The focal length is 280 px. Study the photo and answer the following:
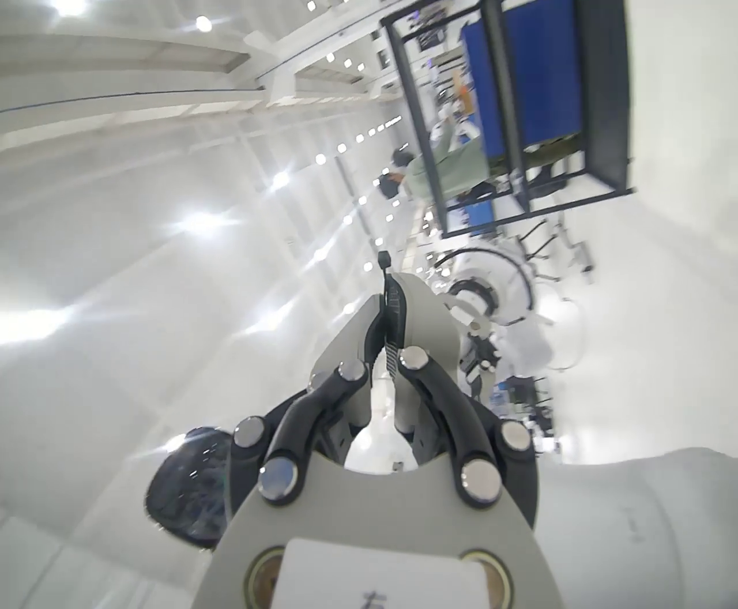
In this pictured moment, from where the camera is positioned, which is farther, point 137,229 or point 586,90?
point 137,229

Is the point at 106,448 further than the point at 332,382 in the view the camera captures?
Yes

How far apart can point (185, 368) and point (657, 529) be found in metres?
3.895

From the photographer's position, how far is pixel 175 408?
9.686 feet

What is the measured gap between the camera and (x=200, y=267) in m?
3.484

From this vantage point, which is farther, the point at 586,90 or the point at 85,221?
the point at 85,221

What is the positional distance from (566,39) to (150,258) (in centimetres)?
403.3

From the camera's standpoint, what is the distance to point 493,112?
4.643ft

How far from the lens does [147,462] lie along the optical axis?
265.3 cm

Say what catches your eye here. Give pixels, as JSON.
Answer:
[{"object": "tie", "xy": [384, 259]}]

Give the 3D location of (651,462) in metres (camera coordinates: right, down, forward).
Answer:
(0.388, 0.249, 0.357)

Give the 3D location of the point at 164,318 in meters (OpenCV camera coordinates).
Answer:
(-2.476, 0.355, 3.050)

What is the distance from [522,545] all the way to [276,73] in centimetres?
613.8

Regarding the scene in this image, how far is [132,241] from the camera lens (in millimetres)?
2965

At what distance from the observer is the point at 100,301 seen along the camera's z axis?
2631mm

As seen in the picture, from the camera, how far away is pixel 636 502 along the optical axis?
1.001 feet

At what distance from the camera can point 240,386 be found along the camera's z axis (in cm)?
354.0

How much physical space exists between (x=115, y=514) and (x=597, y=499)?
4.035m
